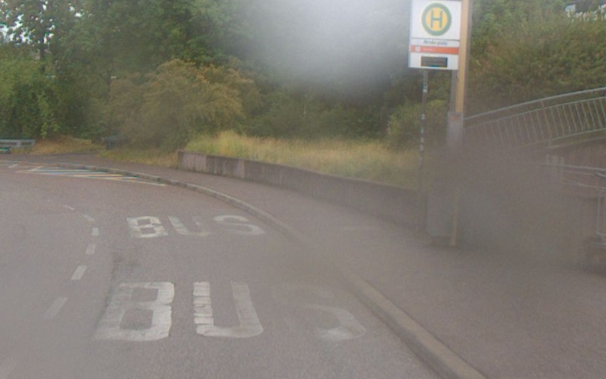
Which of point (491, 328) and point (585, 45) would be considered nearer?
point (491, 328)

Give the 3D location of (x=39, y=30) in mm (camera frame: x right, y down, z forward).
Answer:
(-11551, -6679, 51889)

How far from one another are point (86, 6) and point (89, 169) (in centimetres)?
1431

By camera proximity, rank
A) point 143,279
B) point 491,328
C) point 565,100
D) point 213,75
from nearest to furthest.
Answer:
point 491,328, point 143,279, point 565,100, point 213,75

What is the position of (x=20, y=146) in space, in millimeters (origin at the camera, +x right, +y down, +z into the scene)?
(-11397, -1654, 47841)

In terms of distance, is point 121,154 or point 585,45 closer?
point 585,45

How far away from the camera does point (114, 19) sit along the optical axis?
45.9 metres

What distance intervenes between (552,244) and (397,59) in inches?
1489

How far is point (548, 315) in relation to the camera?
10491 mm

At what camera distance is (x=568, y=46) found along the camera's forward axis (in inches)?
819

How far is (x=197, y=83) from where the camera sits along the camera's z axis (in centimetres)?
4071

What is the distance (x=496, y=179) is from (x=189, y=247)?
14.9 ft

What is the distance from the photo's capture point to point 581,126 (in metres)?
20.8

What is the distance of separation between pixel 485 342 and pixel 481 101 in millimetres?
12542

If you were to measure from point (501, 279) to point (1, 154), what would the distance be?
36.6 metres

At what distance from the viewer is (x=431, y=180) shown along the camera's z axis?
20535 millimetres

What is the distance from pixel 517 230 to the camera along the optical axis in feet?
53.7

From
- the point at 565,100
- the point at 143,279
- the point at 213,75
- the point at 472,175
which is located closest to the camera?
the point at 143,279

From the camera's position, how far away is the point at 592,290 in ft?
40.4

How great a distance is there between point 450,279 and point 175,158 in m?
27.8

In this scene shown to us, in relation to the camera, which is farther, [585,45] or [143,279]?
[585,45]

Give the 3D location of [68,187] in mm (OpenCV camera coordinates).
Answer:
(-6306, -38, 31996)

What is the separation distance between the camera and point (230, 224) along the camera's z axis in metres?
21.2
